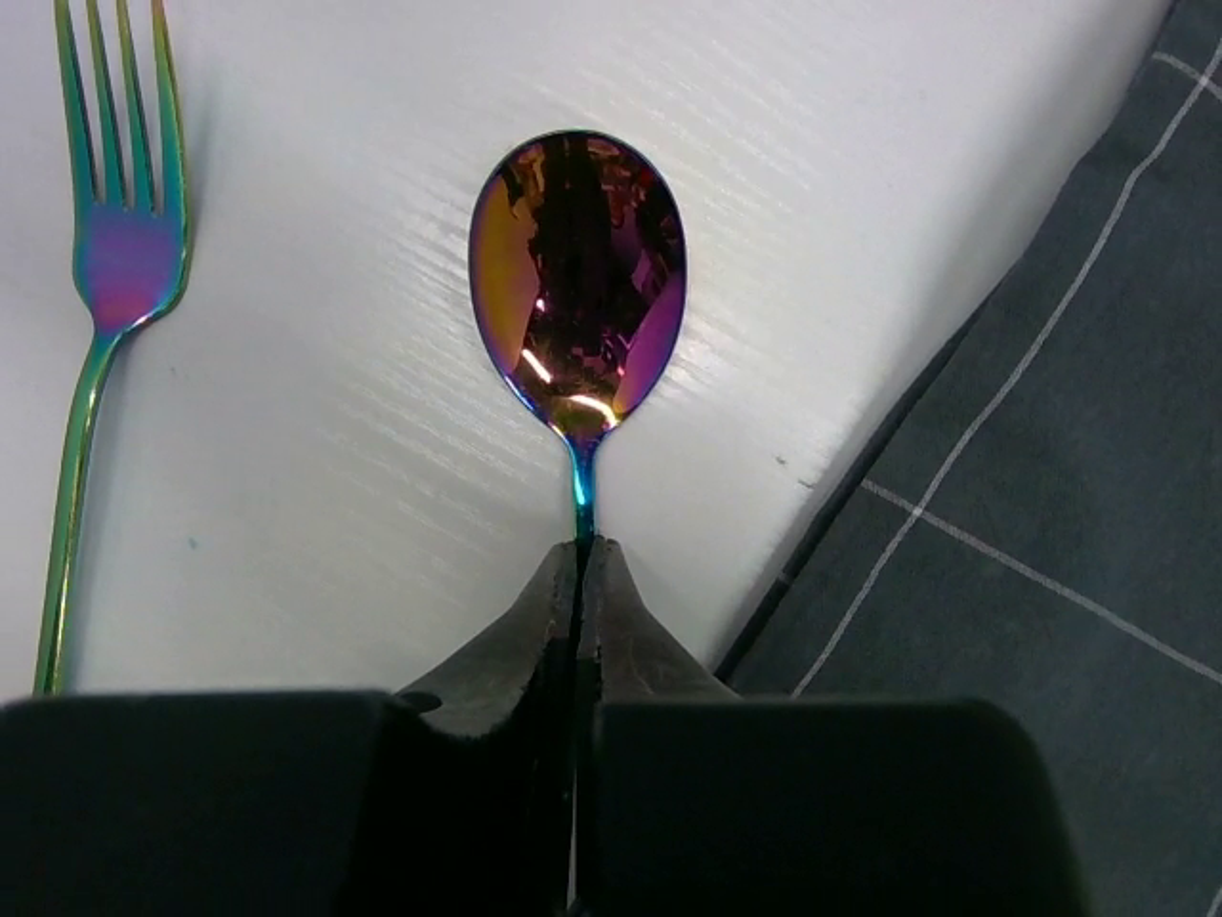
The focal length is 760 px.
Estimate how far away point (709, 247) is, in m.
0.147
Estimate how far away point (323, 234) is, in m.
0.151
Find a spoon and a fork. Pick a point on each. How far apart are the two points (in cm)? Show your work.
Spoon: pixel (579, 256), depth ≈ 13.2 cm
Fork: pixel (134, 243), depth ≈ 15.1 cm
Offset across the image ≈ 9.1 cm
Depth offset = 15.1 - 13.2 = 1.9 cm
Total distance = sqrt(offset across the image^2 + depth offset^2) = sqrt(9.1^2 + 1.9^2) = 9.3 cm
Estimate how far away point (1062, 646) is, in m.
0.143
